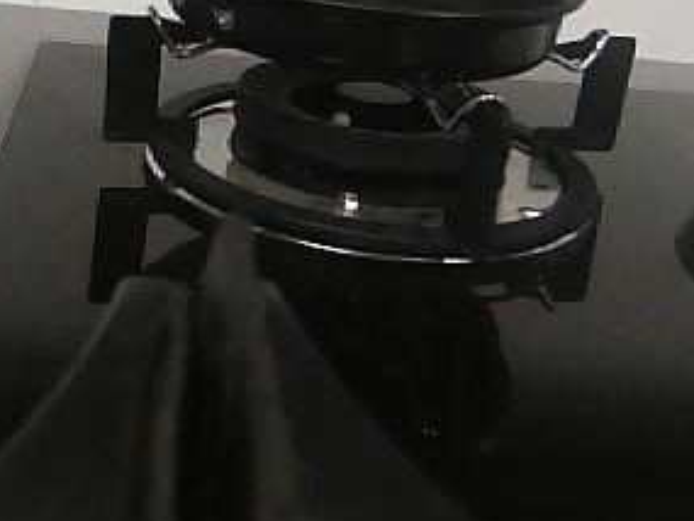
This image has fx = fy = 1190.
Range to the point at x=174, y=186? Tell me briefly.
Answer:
The depth of the point at x=174, y=186 is 43.9 centimeters.
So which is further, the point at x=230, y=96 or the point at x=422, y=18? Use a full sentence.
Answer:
In terms of distance to the camera, between the point at x=230, y=96 and the point at x=422, y=18 the larger belongs to the point at x=230, y=96.
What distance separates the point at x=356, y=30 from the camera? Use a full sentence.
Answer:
The camera sees the point at x=356, y=30 at a depth of 38.1 centimeters.
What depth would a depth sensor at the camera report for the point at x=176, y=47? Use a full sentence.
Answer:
The distance between the lens and the point at x=176, y=47 is 44.1 centimeters.
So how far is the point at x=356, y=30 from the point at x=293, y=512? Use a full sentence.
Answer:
Taking depth into account, the point at x=356, y=30 and the point at x=293, y=512 are 32.0 centimeters apart.
